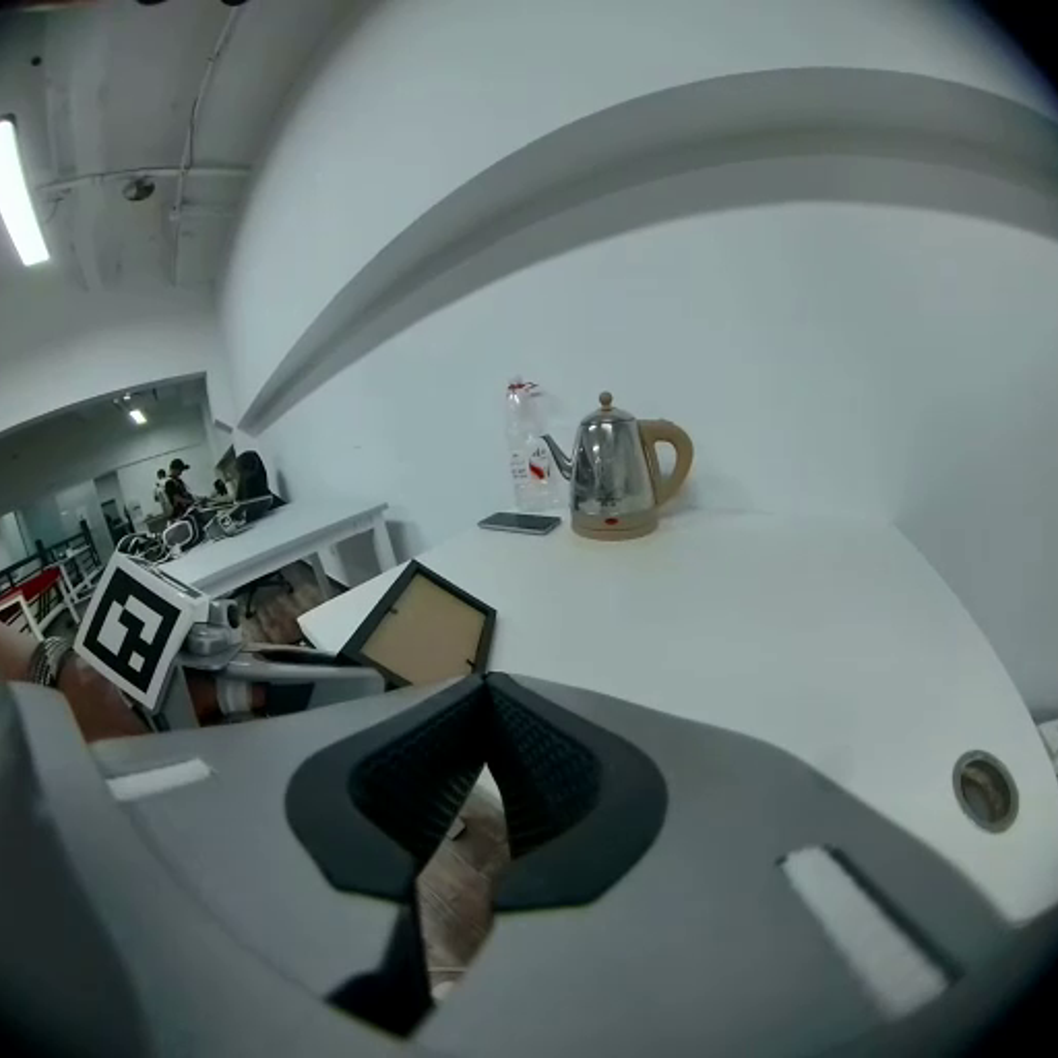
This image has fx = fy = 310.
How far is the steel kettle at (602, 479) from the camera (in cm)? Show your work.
Real size ~ 22.3 cm
Endpoints: (576, 532), (634, 418)
Size in the image = sqrt((634 - 576)**2 + (532 - 418)**2) = 128 px
Distance = focal length * real size / size in the image = 310 * 22.3 / 128 = 54.0 cm
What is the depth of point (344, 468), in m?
1.446
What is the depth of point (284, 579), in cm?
251.6
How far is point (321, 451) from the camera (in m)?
1.571
